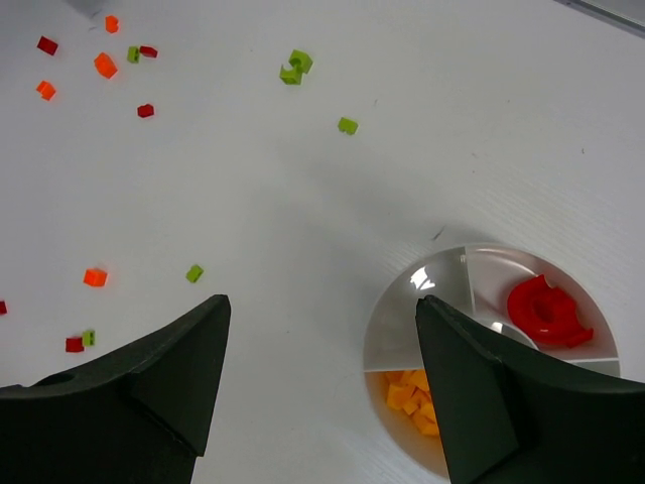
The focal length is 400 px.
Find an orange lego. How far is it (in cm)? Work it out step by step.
Pixel: (104, 63)
Opposite edges: (96, 57), (113, 74)
Apparent size = sqrt((113 - 96)**2 + (74 - 57)**2) = 24 px
True size ~ 2.6 cm
Depth = focal length * true size / apparent size = 400 * 2.6 / 24 = 43.3 cm
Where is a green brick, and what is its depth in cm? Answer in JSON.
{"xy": [196, 271], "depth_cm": 40.0}
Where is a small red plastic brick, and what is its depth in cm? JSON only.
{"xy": [47, 45], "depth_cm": 47.2}
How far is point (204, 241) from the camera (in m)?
0.40
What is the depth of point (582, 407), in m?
0.05
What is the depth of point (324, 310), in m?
0.36
